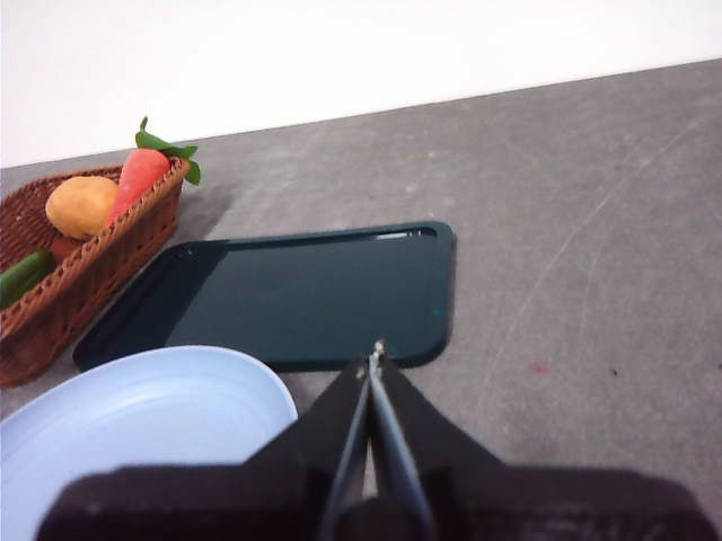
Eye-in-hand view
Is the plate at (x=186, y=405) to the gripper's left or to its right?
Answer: Left
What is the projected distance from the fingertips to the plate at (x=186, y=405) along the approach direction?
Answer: 0.152 metres
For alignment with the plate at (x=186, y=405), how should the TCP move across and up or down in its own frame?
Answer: 0.111 metres to the left, 0.115 metres down
